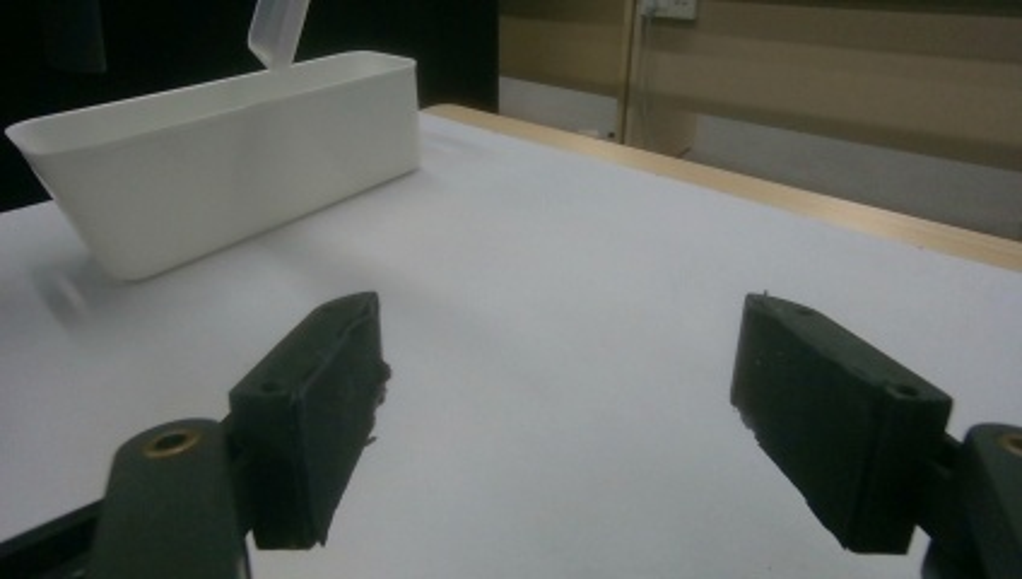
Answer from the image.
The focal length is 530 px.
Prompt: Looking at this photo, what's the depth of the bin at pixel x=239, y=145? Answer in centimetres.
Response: 36.1 centimetres

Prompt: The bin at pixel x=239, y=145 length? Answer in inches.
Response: 10.1 inches

